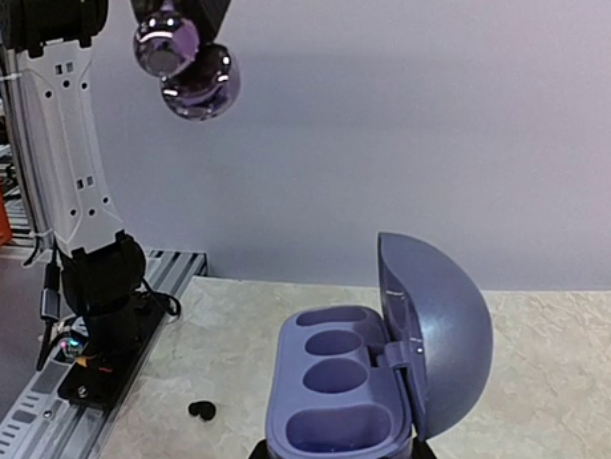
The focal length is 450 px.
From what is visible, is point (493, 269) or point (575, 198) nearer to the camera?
point (575, 198)

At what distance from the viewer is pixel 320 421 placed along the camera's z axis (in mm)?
79

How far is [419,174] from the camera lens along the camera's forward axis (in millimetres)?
595

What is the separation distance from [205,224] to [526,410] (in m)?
0.501

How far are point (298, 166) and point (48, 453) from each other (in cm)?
46.1

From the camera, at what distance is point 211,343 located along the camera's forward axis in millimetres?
512

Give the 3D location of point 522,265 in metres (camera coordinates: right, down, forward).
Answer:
(0.332, 0.056, 0.639)

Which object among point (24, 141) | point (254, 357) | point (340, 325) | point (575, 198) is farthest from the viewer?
point (24, 141)

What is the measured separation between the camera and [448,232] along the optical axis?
628 millimetres

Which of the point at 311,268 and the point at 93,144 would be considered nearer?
the point at 93,144

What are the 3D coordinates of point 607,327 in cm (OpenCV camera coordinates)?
(40.3, 13.4, 50.4)

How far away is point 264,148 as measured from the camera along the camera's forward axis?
604 millimetres

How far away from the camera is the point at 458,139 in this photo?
0.565m

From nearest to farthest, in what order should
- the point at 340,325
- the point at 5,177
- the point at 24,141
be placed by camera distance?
the point at 340,325, the point at 24,141, the point at 5,177

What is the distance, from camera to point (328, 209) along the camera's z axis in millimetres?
633

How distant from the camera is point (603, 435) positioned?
35.7 centimetres

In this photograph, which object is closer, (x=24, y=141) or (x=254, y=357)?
(x=254, y=357)

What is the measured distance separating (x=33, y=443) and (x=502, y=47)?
693mm

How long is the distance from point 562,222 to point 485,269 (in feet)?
0.456

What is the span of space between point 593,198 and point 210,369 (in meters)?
0.573

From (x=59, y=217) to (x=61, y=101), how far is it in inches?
4.21

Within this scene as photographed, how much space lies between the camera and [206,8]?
82mm

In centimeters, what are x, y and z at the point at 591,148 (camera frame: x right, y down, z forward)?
(40.1, -11.4, 54.2)
